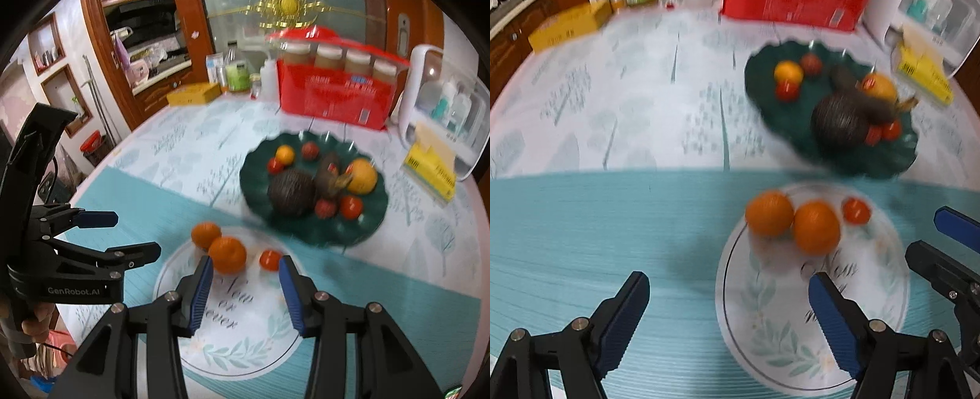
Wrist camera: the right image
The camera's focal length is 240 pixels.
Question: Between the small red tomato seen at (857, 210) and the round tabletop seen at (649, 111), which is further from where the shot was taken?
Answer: The round tabletop

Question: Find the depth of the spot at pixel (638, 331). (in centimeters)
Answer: 16.9cm

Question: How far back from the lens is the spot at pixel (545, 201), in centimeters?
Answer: 20.4cm

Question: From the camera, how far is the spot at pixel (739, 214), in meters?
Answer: 0.215m

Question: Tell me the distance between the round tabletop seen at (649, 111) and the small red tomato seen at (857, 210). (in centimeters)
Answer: 24.5cm

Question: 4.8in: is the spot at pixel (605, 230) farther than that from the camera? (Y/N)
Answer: Y

